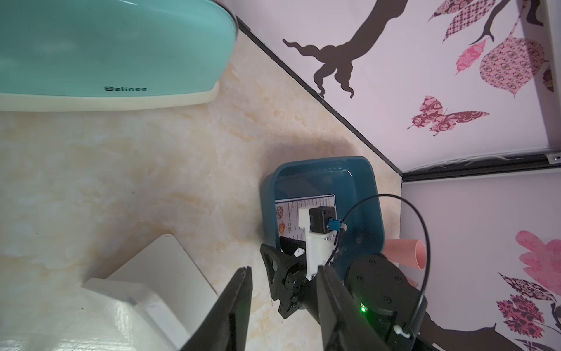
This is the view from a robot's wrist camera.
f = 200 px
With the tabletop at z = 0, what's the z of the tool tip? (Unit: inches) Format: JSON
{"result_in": 10.8}
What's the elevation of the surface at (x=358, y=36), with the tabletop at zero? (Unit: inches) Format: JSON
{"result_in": 5.9}
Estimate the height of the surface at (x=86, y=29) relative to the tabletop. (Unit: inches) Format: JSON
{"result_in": 5.9}
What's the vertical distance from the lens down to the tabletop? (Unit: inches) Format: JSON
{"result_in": 14.0}
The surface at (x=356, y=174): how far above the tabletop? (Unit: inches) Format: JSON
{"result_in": 1.7}
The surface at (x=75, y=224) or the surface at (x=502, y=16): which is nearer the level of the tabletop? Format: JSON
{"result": "surface at (x=75, y=224)"}
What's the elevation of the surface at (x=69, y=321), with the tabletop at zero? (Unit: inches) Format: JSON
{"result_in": 0.0}
